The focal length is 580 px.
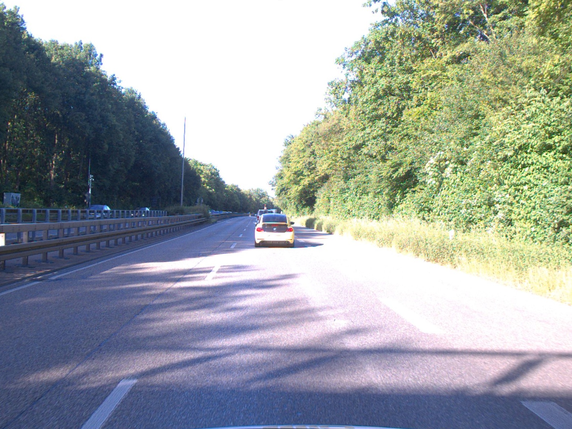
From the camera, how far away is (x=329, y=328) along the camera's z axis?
25.6 ft

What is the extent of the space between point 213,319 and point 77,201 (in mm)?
76253

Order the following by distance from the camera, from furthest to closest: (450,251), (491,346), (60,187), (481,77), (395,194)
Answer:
(60,187) → (395,194) → (481,77) → (450,251) → (491,346)

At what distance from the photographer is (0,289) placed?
11.2m

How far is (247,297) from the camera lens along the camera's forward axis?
34.6 feet

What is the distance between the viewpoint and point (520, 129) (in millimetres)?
18828

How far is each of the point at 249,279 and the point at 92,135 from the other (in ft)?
234

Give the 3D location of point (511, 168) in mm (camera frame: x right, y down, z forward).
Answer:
(7473, -1452, 19227)

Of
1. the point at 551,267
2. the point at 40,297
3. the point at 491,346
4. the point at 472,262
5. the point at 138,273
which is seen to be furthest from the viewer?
the point at 472,262

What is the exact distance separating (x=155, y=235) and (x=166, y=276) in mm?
19707

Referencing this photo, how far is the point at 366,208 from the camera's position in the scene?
150 ft

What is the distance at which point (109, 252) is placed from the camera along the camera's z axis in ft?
67.6

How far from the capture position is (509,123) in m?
20.0

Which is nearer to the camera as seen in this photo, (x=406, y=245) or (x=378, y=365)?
(x=378, y=365)

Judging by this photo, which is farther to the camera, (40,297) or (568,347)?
(40,297)

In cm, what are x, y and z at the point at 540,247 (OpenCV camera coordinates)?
(616, 76, 1409)

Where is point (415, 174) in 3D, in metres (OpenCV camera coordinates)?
(8.08, -2.38, 36.17)

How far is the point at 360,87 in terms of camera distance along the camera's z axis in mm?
41313

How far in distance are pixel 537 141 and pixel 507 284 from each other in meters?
6.15

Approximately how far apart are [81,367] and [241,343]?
192 cm

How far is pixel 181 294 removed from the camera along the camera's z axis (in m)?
10.8

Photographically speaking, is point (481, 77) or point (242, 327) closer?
point (242, 327)

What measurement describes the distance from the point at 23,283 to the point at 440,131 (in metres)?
25.2
